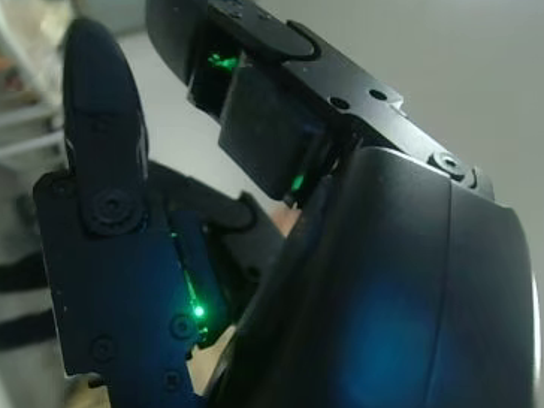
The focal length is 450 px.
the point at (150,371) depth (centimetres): 7.0
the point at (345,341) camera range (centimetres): 5.7
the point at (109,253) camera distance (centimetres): 7.4
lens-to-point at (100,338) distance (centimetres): 7.0
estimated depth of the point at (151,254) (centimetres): 7.5
